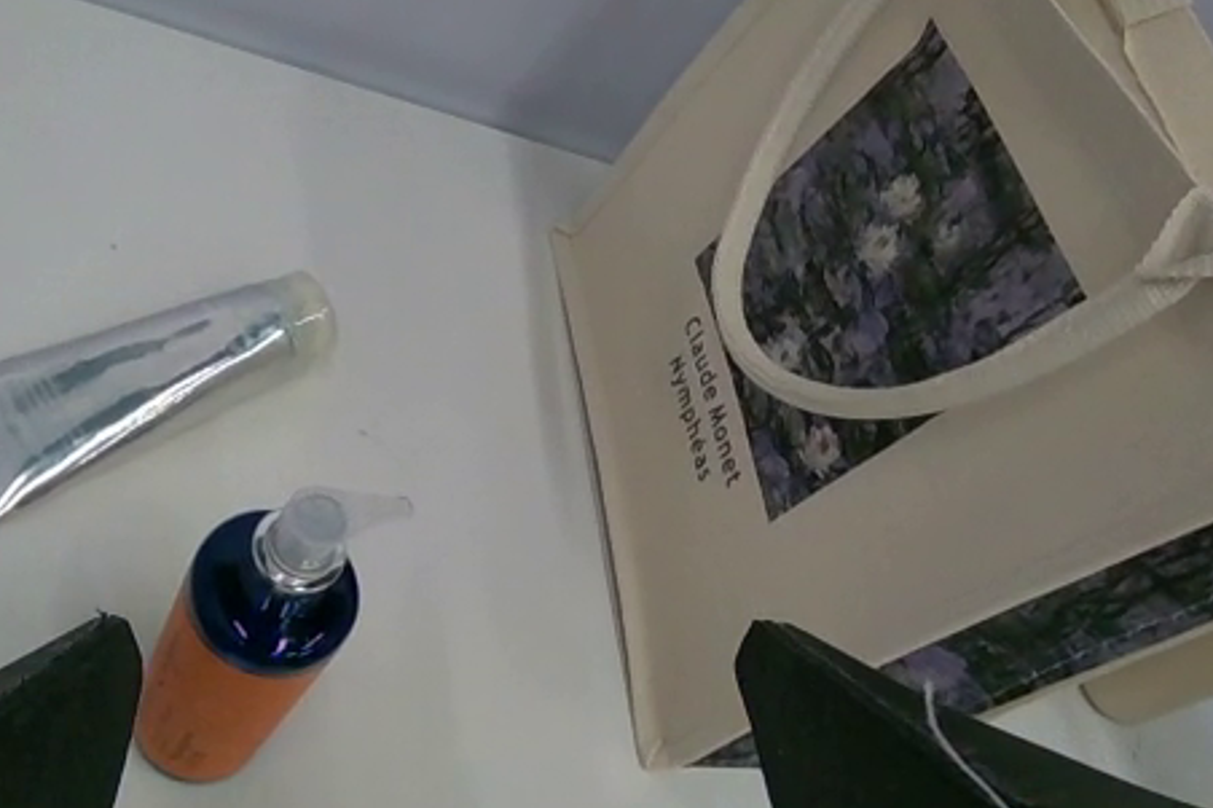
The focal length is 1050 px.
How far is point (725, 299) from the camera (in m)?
0.493
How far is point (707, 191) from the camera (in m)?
0.566
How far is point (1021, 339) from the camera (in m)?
0.368
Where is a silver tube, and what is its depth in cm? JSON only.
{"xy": [9, 428], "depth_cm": 45.5}
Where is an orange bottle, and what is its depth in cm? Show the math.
Pixel: (267, 608)
Edges: (184, 586), (328, 658)
Size in the image = sqrt((328 - 184)^2 + (658 - 586)^2) = 161 px
Actual size: about 5.0 cm
Depth = focal length * actual size / size in the image = 1050 * 5.0 / 161 = 32.6 cm
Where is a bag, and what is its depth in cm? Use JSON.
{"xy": [951, 401], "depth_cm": 39.3}
